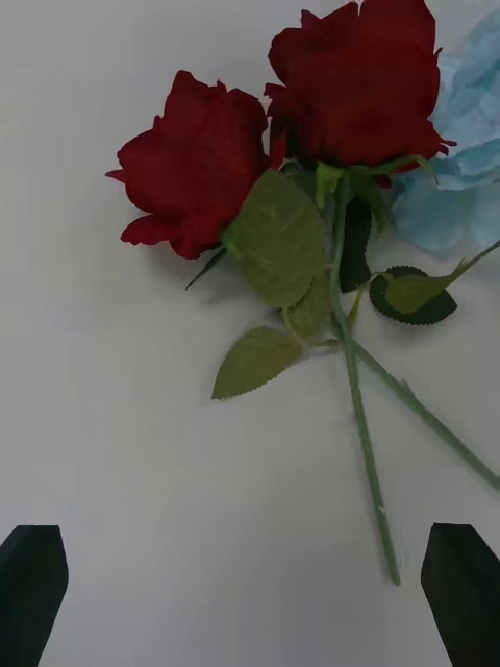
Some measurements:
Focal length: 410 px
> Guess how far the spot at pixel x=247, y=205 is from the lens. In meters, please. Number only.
0.183
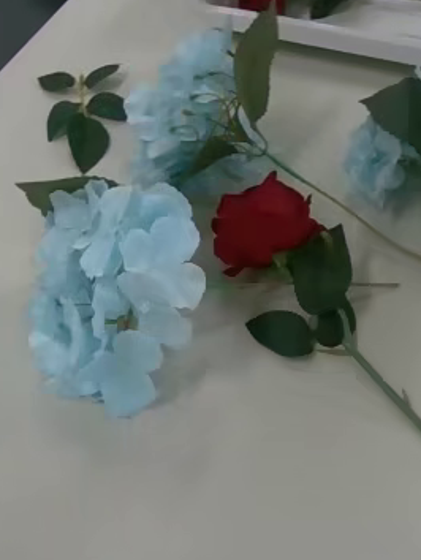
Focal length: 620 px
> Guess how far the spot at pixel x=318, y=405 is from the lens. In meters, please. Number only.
0.440
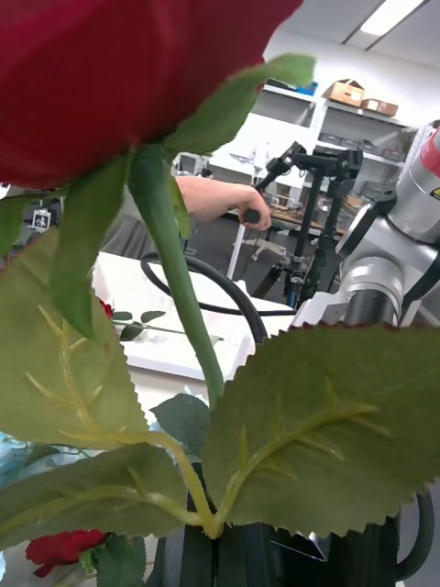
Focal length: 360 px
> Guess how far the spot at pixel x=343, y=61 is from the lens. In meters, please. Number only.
5.074
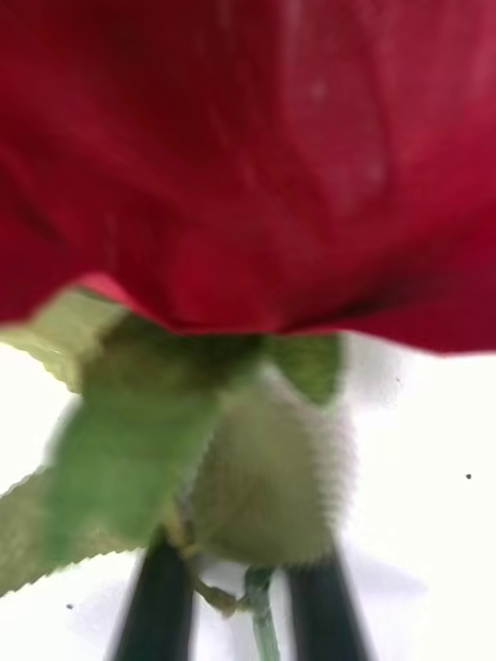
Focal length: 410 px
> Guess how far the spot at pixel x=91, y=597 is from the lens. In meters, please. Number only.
0.102
